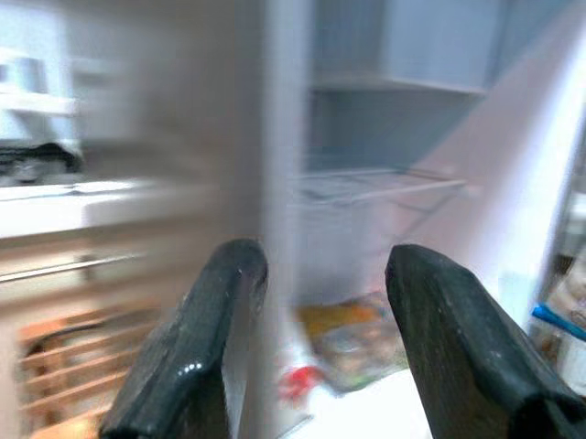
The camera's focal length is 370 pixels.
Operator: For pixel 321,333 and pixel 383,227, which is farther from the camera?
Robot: Pixel 383,227
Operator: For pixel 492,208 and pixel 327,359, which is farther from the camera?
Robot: Pixel 492,208
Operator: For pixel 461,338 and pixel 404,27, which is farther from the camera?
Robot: Pixel 404,27
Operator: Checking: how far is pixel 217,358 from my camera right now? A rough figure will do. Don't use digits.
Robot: Six centimetres
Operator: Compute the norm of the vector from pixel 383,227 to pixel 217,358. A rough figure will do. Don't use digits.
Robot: Fifty-one centimetres
